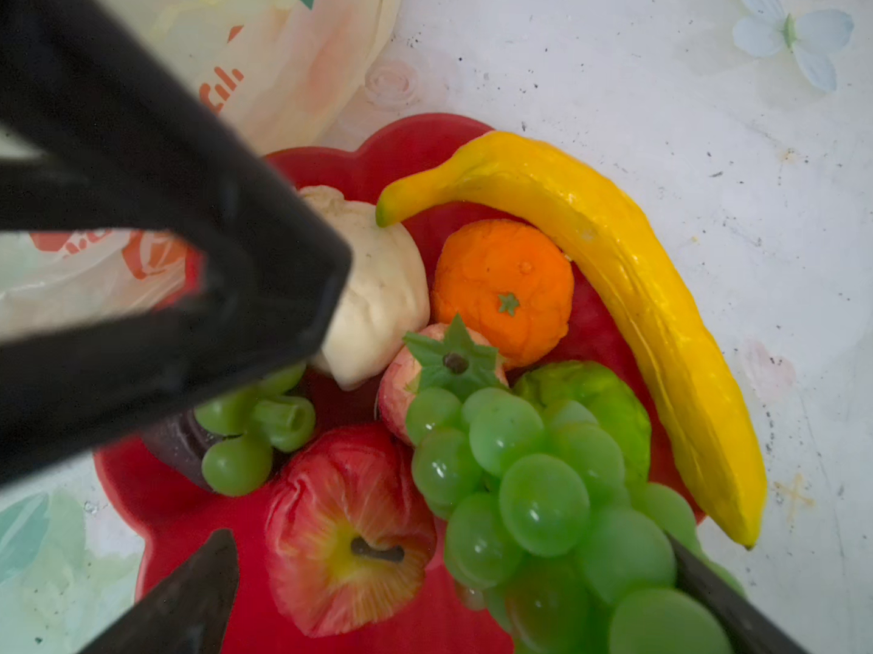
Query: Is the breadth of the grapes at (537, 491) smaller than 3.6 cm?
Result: Yes
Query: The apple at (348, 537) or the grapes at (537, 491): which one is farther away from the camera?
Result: The apple.
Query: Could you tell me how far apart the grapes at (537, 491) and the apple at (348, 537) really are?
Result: Straight line: 3.3 in.
